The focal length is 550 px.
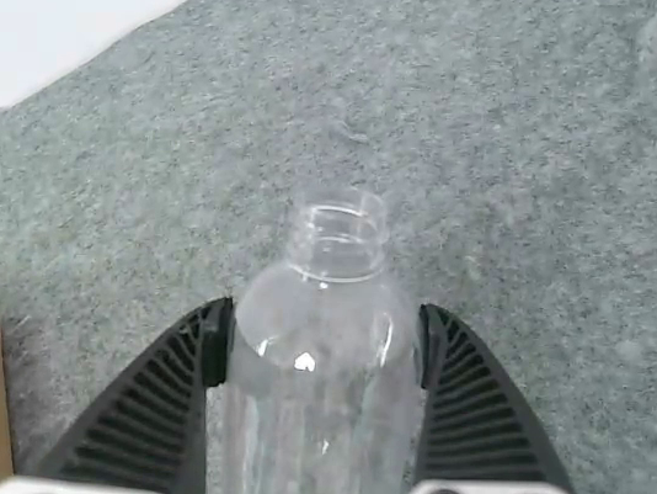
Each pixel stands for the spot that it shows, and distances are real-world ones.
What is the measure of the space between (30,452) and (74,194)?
158 millimetres

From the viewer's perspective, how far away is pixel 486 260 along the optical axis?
25.3 cm

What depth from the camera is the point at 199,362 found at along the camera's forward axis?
111mm

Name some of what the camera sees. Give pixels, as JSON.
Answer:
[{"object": "clear bottle", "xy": [315, 341]}]

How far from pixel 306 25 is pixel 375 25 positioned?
50 millimetres

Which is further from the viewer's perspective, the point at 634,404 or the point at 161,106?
the point at 161,106

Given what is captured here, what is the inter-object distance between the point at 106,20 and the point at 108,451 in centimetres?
41.9

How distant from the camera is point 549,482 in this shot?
82 mm

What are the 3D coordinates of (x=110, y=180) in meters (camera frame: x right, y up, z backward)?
(-0.139, 0.042, -0.350)

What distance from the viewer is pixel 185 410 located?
0.324ft

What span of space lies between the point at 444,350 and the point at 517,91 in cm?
21.8

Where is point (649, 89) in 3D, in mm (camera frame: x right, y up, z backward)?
(157, 77, -271)

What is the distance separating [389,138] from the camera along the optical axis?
0.303 m

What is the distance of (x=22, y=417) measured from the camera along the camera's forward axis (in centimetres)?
28.3

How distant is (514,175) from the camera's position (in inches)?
10.62

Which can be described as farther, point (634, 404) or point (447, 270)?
point (447, 270)

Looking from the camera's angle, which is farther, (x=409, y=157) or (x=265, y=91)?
(x=265, y=91)

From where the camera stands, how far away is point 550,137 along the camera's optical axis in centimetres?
27.4
